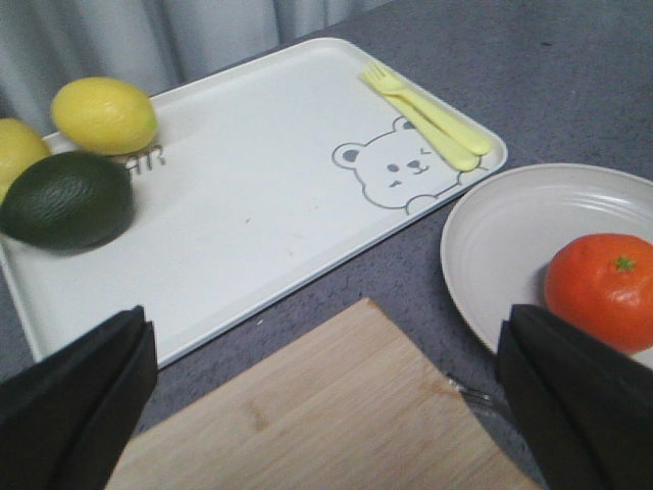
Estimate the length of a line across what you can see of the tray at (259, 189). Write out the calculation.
Physical size: about 34.0 cm
Edges: (18, 313), (383, 101)
Size in pixels = sqrt((383 - 18)^2 + (313 - 101)^2) = 422 px
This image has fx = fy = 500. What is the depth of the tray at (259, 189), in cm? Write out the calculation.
Distance = focal length * physical size / size in pixels = 500 * 34.0 / 422 = 40.3 cm
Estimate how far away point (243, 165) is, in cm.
42.1
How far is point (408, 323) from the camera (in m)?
0.322
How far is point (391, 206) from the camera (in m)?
0.386
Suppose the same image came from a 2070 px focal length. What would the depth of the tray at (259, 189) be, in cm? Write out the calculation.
Distance = focal length * physical size / size in pixels = 2070 * 34.0 / 422 = 166.8 cm
